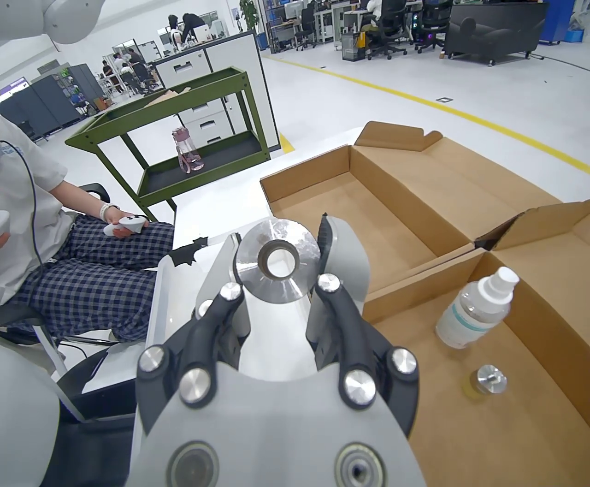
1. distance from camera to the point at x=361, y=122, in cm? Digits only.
203.7
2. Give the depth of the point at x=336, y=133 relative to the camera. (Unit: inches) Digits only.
78.5
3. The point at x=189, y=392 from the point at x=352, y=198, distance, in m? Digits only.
0.443
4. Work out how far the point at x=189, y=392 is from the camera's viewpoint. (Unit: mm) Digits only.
55
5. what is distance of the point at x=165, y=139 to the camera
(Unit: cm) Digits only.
288.6
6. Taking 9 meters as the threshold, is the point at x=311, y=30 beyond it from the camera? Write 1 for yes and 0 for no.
0
